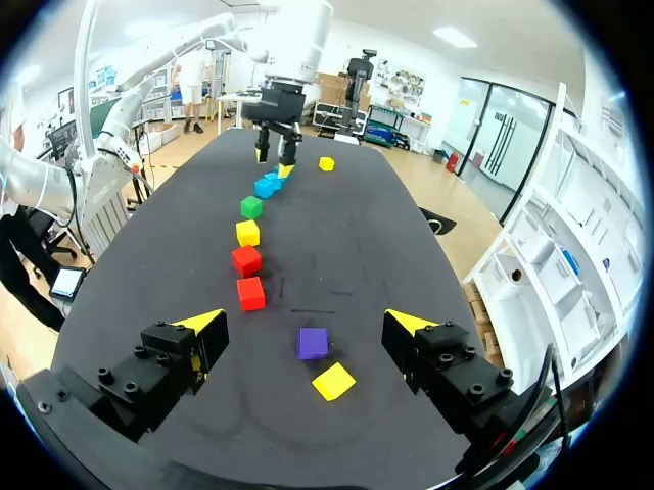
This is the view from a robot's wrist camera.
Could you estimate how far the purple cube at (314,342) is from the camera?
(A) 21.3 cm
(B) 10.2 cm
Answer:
A
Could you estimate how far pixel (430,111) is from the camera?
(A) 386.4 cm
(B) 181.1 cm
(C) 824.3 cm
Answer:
A
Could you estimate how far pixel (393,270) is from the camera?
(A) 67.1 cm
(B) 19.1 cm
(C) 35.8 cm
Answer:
C
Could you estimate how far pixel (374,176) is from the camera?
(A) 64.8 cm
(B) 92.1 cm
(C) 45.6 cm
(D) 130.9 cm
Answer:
A
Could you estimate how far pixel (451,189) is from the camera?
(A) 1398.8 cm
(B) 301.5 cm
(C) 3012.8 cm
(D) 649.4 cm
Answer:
B
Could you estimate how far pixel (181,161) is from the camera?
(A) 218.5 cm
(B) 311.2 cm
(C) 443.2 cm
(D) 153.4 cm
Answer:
A
